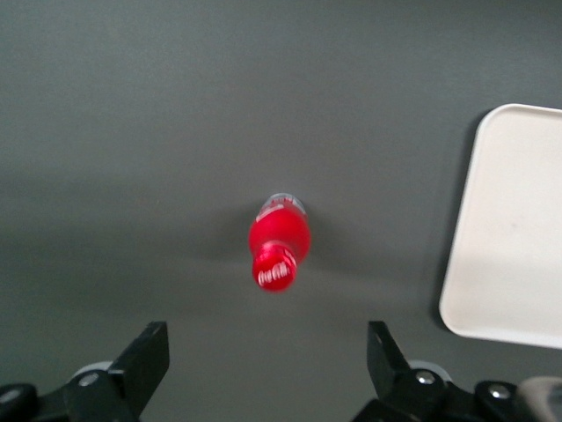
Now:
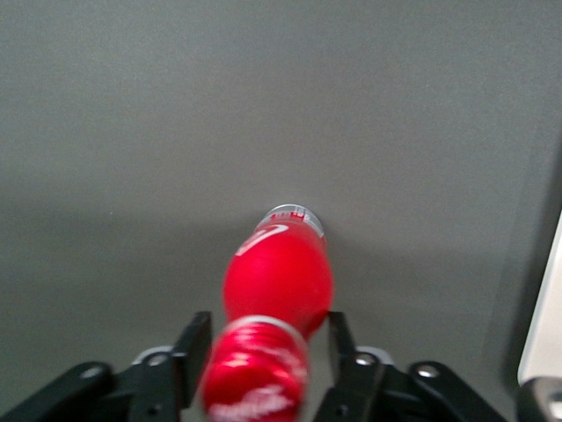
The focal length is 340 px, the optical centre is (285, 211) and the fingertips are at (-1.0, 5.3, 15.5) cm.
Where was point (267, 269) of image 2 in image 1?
[275, 224]
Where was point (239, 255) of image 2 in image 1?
[257, 221]
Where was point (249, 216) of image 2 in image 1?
[254, 202]
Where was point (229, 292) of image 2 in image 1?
[254, 238]
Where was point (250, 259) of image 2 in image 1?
[264, 221]
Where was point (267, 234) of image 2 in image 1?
[271, 209]
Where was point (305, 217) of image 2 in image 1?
[293, 201]
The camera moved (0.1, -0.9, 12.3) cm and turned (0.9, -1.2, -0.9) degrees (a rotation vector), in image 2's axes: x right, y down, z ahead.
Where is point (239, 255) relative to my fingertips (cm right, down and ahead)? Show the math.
Same point in image 1: (257, 221)
Lens distortion: small
Without the rotation = (257, 221) rotated by (-0.9, 1.2, 0.9) degrees = (264, 226)
Shift in y = 226 - 255 = -29 px
Pixels from centre = 226 - 211 = 15 px
Depth = (focal length * move down - pixels from centre * move ahead) / shift = (340 * (-0.9) - 15 * 12.3) / (-29) = (-306 - 184.5) / (-29) = -490.5 / (-29) = 16.9 cm
Right of the camera = (x - centre x) * depth / focal length = (239 - 285) * 16.9 / 340 = -2.3 cm
Down from the camera = (y - centre y) * depth / focal length = (255 - 211) * 16.9 / 340 = 2.2 cm
Offset = (right, down, depth) - fingertips = (-2.3, 2.2, 16.9) - (-1.0, 5.3, 15.5) = (-1.3, -3.1, 1.4) cm
Would the fingertips close on that exact spot? no
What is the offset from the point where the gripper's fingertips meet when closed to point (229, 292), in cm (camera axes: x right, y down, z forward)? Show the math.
Same point in image 1: (254, 238)
Lens distortion: small
Without the rotation = (254, 238) rotated by (-0.9, 1.2, 0.9) degrees = (261, 243)
Shift in y = 243 - 292 = -49 px
Pixels from centre = 243 - 211 = 32 px
Depth = (focal length * move down - pixels from centre * move ahead) / shift = (340 * (-0.9) - 32 * 12.3) / (-49) = (-306 - 393.6) / (-49) = -699.6 / (-49) = 14.3 cm
Right of the camera = (x - centre x) * depth / focal length = (229 - 285) * 14.3 / 340 = -2.4 cm
Down from the camera = (y - centre y) * depth / focal length = (292 - 211) * 14.3 / 340 = 3.4 cm
Offset = (right, down, depth) - fingertips = (-2.4, 3.4, 14.3) - (-1.0, 5.3, 15.5) = (-1.4, -1.9, -1.2) cm
Would the fingertips close on that exact spot? no
